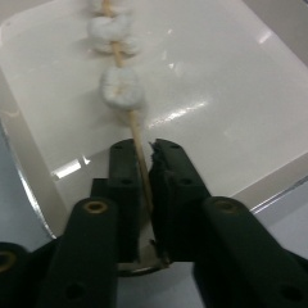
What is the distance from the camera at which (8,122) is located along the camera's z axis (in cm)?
10.8

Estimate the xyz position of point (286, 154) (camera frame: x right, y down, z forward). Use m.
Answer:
(0.057, 0.000, 0.128)

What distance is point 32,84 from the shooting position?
0.412ft

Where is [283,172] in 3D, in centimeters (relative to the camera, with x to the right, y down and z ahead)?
(5.4, 0.8, 12.5)

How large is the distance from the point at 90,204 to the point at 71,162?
49mm

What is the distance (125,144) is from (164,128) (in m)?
0.031

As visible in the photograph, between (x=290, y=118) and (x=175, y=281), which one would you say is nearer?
(x=175, y=281)

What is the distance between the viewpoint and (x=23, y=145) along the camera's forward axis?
107 mm

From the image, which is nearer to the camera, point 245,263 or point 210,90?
point 245,263

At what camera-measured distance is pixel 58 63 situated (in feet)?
0.433

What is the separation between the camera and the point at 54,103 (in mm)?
123

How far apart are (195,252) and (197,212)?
0.010 meters

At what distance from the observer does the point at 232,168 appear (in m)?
0.122

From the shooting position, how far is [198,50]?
5.71 inches

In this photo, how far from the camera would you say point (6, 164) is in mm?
111

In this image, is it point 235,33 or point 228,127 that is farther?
point 235,33

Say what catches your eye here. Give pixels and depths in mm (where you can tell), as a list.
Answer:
- wooden skewer (137, 137)
- white tray (295, 77): 145 mm
